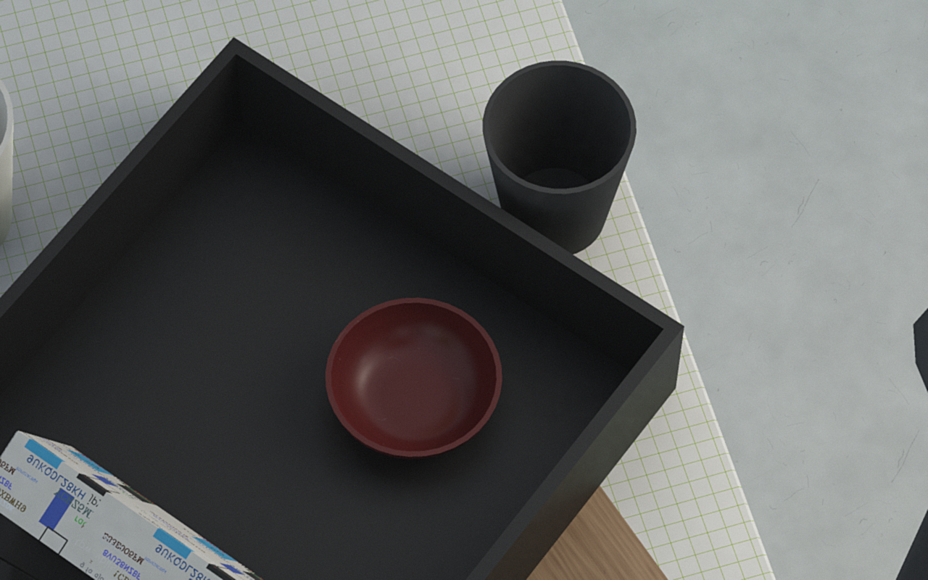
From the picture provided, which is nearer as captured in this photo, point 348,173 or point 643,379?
point 643,379

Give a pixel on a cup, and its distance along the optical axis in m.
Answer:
(559, 148), 1.899 m

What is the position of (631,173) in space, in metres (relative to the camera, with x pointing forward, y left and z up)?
(2.854, -0.140, 0.097)

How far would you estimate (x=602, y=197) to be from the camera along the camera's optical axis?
1830mm

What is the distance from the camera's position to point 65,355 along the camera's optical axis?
1859 millimetres

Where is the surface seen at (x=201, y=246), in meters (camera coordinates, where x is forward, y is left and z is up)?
(1.890, 0.145, 0.024)

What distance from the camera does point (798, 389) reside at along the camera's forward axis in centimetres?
276.2

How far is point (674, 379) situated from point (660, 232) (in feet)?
3.262

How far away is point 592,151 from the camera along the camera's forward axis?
1888mm

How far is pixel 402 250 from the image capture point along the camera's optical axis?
6.199 feet

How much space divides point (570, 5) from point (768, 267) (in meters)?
0.300

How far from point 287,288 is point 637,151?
1022mm

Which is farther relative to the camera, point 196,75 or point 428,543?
point 196,75

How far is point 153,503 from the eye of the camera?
1.800 m

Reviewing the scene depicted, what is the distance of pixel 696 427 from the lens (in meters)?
1.845

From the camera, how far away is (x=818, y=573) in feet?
8.819

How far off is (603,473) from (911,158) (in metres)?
1.105
